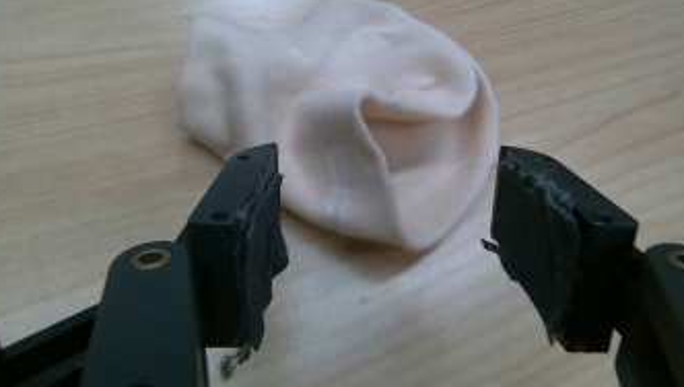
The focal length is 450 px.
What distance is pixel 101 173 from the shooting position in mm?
140

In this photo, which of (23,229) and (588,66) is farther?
(588,66)

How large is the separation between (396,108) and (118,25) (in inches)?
4.71

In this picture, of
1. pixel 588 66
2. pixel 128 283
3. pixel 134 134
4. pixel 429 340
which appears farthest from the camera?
pixel 588 66

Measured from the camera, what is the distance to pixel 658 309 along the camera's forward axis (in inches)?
2.46

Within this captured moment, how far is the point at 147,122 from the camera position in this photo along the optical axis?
151 millimetres

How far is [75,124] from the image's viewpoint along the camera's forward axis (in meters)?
0.147

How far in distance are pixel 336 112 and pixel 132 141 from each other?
73 mm

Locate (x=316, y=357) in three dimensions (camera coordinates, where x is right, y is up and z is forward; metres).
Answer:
(-0.007, -0.044, 0.121)

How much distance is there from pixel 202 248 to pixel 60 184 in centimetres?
9.1

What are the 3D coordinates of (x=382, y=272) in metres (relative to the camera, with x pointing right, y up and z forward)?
(0.012, -0.024, 0.135)

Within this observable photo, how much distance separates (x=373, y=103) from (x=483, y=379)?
81 mm

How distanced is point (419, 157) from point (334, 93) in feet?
0.143

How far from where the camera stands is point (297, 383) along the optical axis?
0.118 meters

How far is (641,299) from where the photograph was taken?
0.068 m

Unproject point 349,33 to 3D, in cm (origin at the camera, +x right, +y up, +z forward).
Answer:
(0.3, 5.8, 16.0)

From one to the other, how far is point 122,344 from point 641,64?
0.742ft

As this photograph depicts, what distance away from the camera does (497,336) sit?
0.425ft

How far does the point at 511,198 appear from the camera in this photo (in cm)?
9.3

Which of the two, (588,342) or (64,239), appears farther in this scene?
(64,239)

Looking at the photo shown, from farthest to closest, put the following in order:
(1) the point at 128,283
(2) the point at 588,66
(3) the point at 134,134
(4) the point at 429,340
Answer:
(2) the point at 588,66 → (3) the point at 134,134 → (4) the point at 429,340 → (1) the point at 128,283

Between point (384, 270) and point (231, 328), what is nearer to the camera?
point (231, 328)

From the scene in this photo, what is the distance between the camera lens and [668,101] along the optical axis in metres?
0.185
